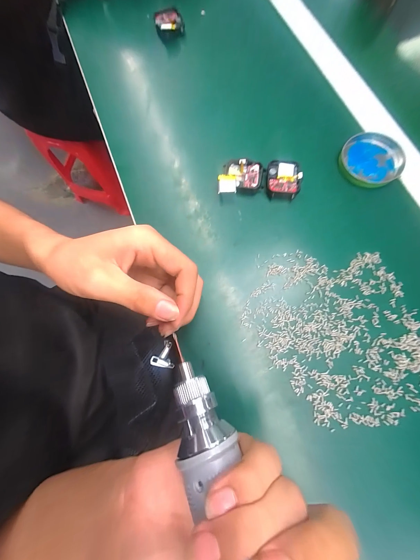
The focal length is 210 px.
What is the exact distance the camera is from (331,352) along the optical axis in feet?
0.658

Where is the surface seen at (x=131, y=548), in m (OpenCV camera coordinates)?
(-0.038, 0.130, 0.101)

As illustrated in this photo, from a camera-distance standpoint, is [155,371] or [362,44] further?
[362,44]

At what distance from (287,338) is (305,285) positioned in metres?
0.057

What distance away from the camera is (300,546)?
0.079 meters

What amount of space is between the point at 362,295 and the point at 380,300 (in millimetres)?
17

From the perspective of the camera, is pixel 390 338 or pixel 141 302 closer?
pixel 141 302

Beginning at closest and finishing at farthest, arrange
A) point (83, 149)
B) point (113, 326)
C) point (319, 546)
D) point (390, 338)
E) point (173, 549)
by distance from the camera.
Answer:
point (319, 546), point (173, 549), point (390, 338), point (113, 326), point (83, 149)

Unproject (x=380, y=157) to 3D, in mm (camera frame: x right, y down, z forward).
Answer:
(200, -144, 247)

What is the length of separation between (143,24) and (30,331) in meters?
0.475

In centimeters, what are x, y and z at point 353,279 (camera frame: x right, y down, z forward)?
(14.7, 0.0, 21.5)

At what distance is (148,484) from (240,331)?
12.9cm

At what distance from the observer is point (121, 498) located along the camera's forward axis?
0.121 meters

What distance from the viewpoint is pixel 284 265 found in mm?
222

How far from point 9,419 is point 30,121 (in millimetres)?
754

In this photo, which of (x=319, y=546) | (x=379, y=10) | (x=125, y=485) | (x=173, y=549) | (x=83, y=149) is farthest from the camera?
(x=379, y=10)

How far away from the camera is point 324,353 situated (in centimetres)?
20.1

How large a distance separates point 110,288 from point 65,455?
24.2 cm

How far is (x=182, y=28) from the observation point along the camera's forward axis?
29.3 cm

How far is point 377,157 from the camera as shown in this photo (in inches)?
9.74

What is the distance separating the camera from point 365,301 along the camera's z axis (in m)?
0.210

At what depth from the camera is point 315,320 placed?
208 millimetres
